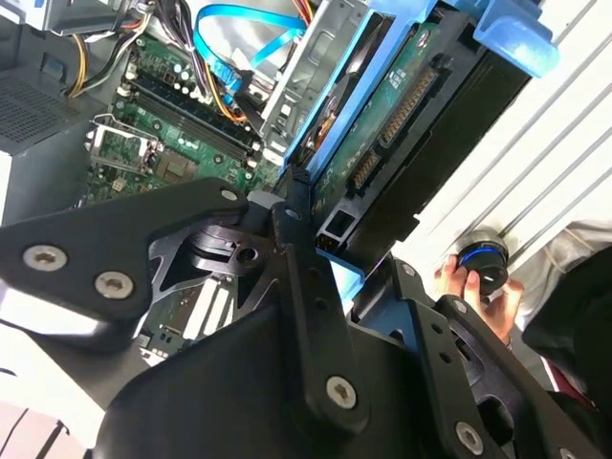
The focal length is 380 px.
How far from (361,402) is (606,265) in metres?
0.838

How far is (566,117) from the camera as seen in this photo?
403mm

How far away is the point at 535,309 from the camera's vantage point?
31.46 inches

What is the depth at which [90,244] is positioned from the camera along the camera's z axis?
0.072m

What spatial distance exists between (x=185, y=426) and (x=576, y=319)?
0.883 metres

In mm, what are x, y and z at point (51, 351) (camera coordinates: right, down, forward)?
(-41, 20, 61)

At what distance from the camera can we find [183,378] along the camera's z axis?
6.0cm

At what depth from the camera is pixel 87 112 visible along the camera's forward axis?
1.280 ft

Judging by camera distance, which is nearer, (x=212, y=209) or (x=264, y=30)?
(x=212, y=209)

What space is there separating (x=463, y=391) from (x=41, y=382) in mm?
79

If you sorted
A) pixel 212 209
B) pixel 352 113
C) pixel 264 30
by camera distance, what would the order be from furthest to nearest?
pixel 264 30 → pixel 352 113 → pixel 212 209

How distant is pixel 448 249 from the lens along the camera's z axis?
1.653 feet

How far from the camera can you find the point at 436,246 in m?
0.502

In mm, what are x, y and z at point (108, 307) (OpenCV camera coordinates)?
(-32, 13, 63)

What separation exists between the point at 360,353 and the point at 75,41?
448mm

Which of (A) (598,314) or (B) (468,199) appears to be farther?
(A) (598,314)

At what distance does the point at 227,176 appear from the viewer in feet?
1.456

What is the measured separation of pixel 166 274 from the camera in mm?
102

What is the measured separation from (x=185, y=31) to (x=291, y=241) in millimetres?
282

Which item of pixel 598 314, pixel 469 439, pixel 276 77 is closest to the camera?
pixel 469 439

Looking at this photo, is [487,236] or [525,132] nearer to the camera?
[525,132]

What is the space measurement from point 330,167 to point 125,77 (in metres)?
0.330

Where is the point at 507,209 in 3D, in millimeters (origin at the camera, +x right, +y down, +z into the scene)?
(251, -22, 467)
